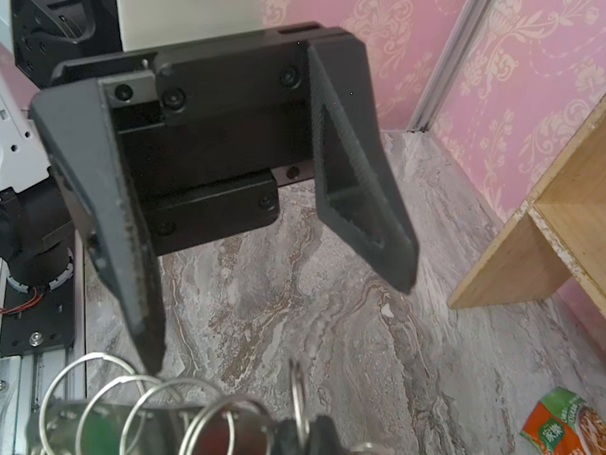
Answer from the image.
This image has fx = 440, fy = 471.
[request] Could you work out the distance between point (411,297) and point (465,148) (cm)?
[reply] Approx. 42 cm
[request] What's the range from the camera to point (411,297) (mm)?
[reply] Approx. 668 mm
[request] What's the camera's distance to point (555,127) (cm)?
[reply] Approx. 75 cm
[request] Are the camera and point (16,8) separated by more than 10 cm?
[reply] Yes
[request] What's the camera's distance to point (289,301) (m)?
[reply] Approx. 0.61 m
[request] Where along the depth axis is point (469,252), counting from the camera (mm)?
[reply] Approx. 763 mm
